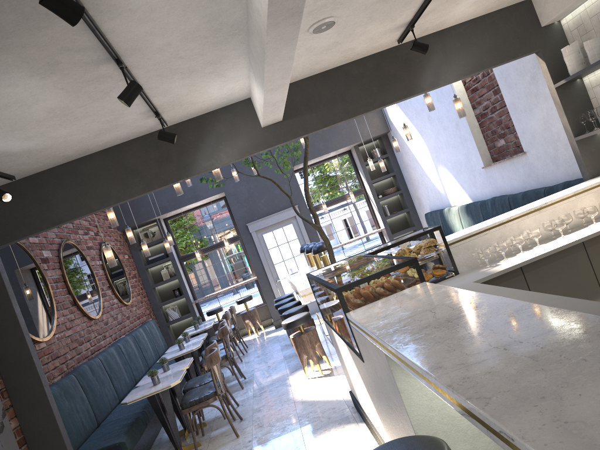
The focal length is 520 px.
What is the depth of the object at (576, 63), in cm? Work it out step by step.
Edges: (565, 64), (584, 62)
Actual span ≈ 17.9 cm
Span in the image = √((584 − 565)² + (64 − 62)²) = 19 px
Depth = focal length × actual span ÷ span in the image = 520 × 17.9 ÷ 19 = 489.9 cm
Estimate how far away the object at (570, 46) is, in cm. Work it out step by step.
Edges: (561, 50), (578, 43)
Actual span ≈ 17.5 cm
Span in the image = √((578 − 561)² + (50 − 43)²) = 18 px
Depth = focal length × actual span ÷ span in the image = 520 × 17.5 ÷ 18 = 505.6 cm
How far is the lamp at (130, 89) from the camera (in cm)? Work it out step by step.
Edges: (123, 66), (123, 103)
Actual span ≈ 22.0 cm
Span in the image = 103 − 66 = 37 px
Depth = focal length × actual span ÷ span in the image = 520 × 22.0 ÷ 37 = 309.2 cm
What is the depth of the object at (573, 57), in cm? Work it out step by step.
Edges: (563, 59), (582, 55)
Actual span ≈ 18.3 cm
Span in the image = √((582 − 563)² + (59 − 55)²) = 19 px
Depth = focal length × actual span ÷ span in the image = 520 × 18.3 ÷ 19 = 500.8 cm
